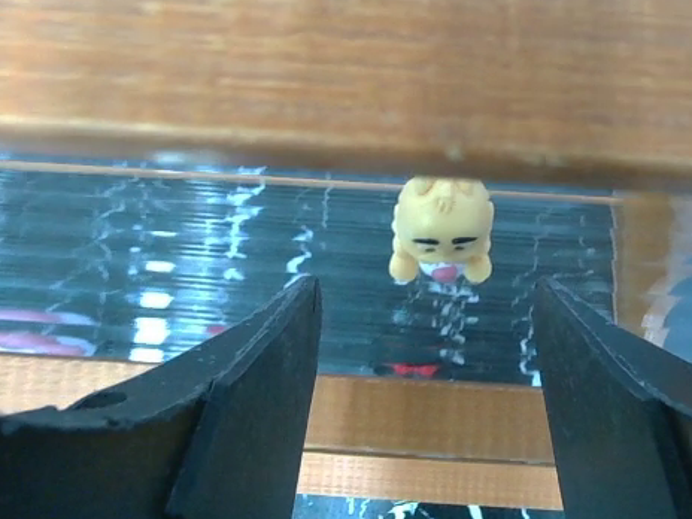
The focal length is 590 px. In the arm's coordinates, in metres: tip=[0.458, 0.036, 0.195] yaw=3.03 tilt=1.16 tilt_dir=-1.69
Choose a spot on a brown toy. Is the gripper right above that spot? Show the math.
Brown toy: pixel (442, 225)
Going straight down, the gripper lands at: (425, 289)
Error right in the picture ~ 0.005 m
Error up in the picture ~ 0.013 m
Picture right, in the arm's axes = (cos(yaw), sin(yaw)) = (cos(3.03), sin(3.03)) = (-0.994, 0.111)
Picture up, in the arm's axes = (-sin(yaw), cos(yaw)) = (-0.111, -0.994)
Move = error right * picture right + error up * picture up = 0.005 * (-0.994, 0.111) + 0.013 * (-0.111, -0.994) = (-0.006, -0.012) m
Goal = tip + move = (0.458, 0.036) + (-0.006, -0.012) = (0.452, 0.024) m
Length of the move = sqrt((-0.006)**2 + (-0.012)**2) = 0.013 m
Lined up (within 0.02 m)? 0.013 < 0.02, so yes
